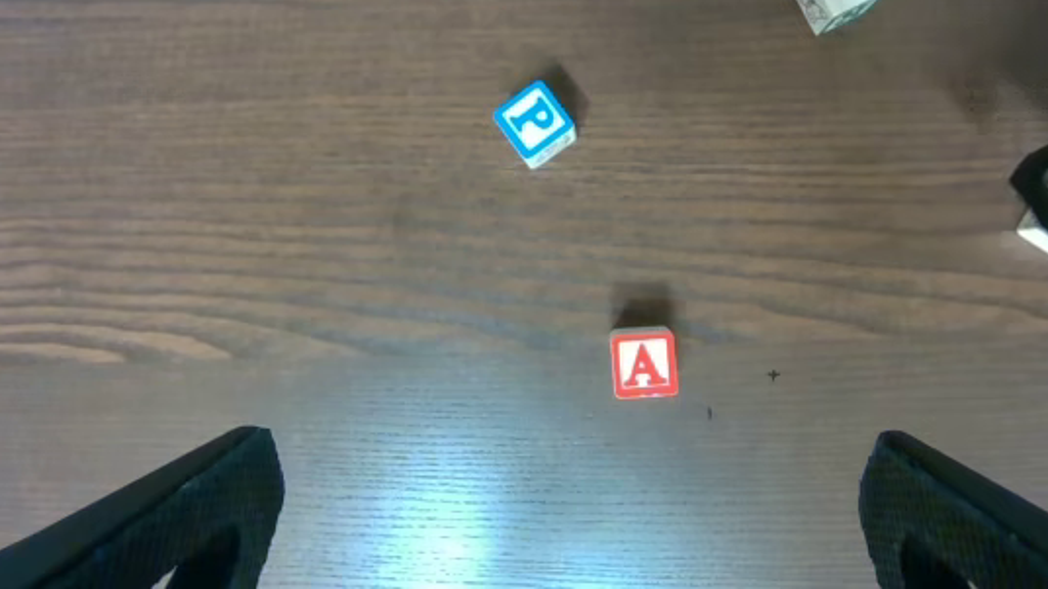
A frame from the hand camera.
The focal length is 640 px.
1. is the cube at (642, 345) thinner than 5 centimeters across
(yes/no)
Yes.
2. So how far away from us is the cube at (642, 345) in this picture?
Around 29.9 centimeters.
